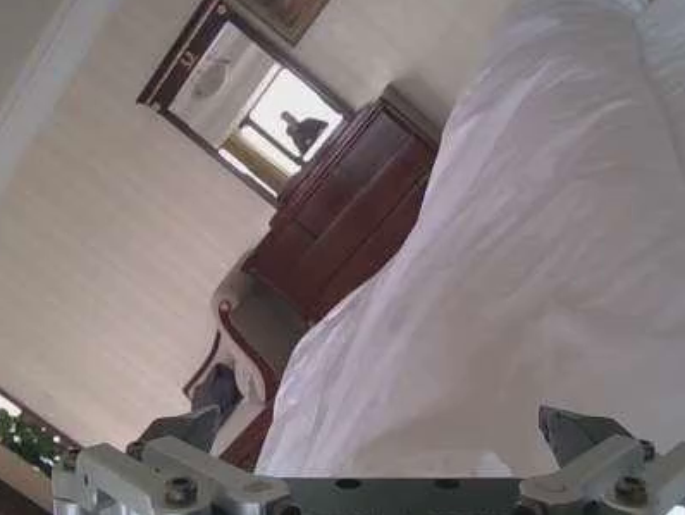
* **the spot at (x=191, y=307) distance to camera:** 4.2 m
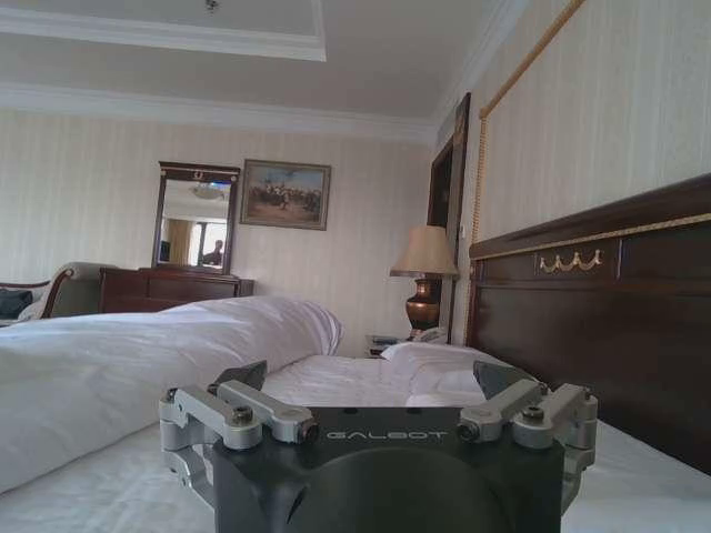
* **the spot at (x=460, y=366) distance to camera:** 1.5 m
